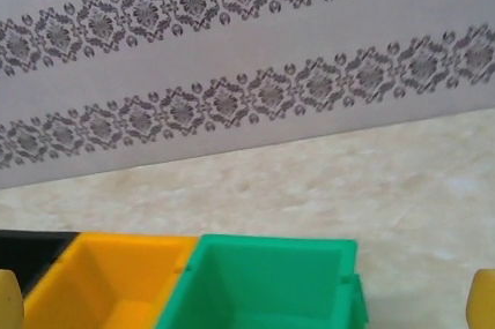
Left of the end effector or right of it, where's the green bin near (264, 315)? Right
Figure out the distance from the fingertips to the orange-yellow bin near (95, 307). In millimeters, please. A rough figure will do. 352 mm
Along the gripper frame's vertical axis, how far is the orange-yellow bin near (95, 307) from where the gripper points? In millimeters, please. Down 246 mm
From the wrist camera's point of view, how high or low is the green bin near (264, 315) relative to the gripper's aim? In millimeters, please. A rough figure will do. Down 226 mm
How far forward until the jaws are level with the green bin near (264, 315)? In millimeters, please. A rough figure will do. 191 mm
